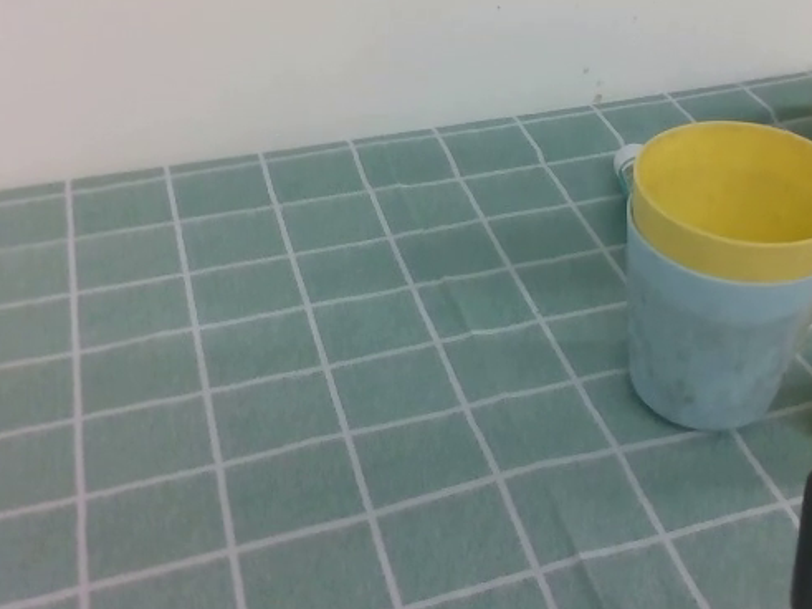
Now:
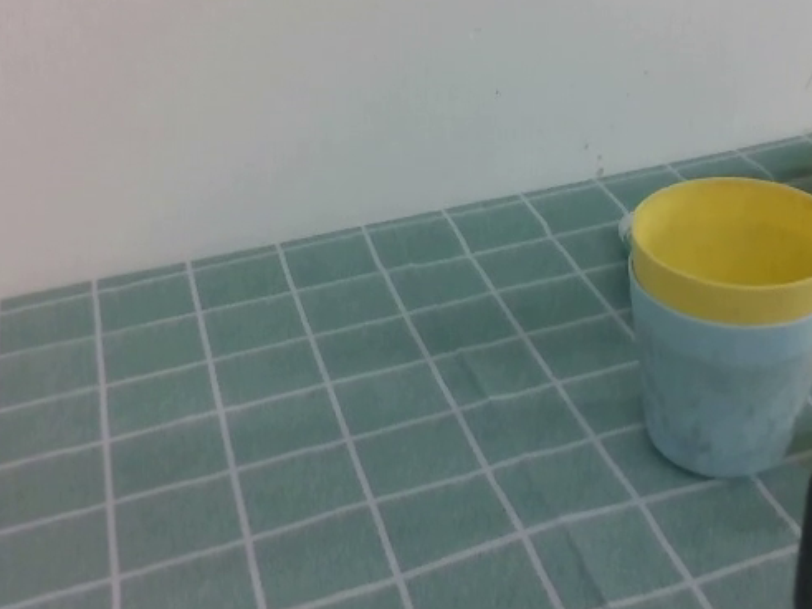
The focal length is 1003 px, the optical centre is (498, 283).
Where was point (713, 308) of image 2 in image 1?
[711, 265]
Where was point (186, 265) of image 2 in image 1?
[164, 170]
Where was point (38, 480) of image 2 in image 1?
[5, 390]
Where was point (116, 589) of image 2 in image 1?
[81, 510]
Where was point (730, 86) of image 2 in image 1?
[740, 17]
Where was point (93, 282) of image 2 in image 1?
[67, 182]
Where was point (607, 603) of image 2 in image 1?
[579, 553]
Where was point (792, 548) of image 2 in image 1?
[768, 511]
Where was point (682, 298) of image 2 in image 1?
[679, 252]
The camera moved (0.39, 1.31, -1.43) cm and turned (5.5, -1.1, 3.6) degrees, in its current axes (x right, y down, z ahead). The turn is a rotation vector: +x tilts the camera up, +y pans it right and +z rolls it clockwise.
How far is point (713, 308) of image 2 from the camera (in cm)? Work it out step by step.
Match in image 1: (711, 265)
Lens distortion: small
Corrected for the turn = (711, 265) rotated by (-5.5, 1.1, -3.6) degrees = (733, 347)
Disparity in y = 347 - 308 = 39 px
Pixels from centre = 347 - 283 = 64 px
Depth = (focal length × move down - pixels from centre × move ahead) / disparity = (1003 × 1.31 - 64 × (-1.43)) / 39 = (1313.93 - (-91.52)) / 39 = 1405.45 / 39 = 36.0 cm
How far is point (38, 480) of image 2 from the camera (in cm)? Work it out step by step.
Match in image 1: (5, 390)
Lens distortion: small
Corrected for the turn = (5, 390) rotated by (-5.5, 1.1, -3.6) degrees = (32, 518)
Disparity in y = 518 - 480 = 38 px
Pixels from centre = 518 - 283 = 235 px
Depth = (focal length × move down - pixels from centre × move ahead) / disparity = (1003 × 1.31 - 235 × (-1.43)) / 38 = (1313.93 - (-336.05)) / 38 = 1649.98 / 38 = 43.4 cm
